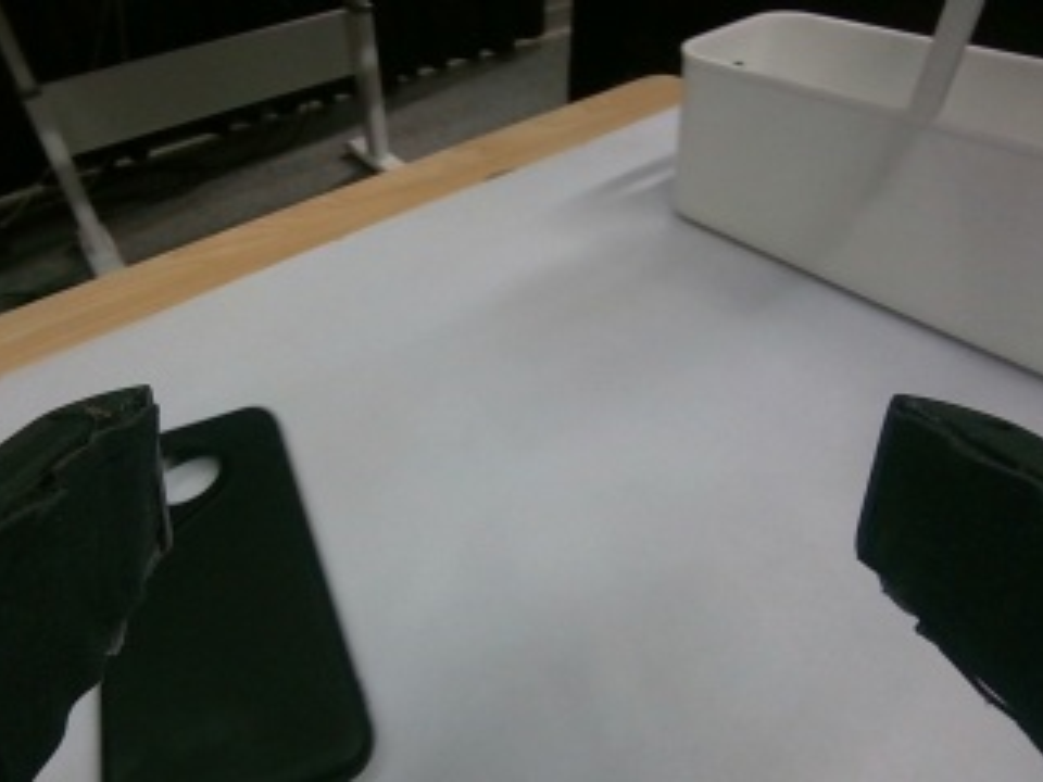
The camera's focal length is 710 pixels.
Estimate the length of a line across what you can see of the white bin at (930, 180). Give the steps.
Actual span ~ 13.0 cm
Opposite edges: (878, 301), (990, 51)
Span in the image = sqrt((990 - 878)**2 + (301 - 51)**2) = 274 px
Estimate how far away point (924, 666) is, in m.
0.22
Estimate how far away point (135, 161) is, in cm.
203.3
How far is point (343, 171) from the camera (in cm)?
195.0
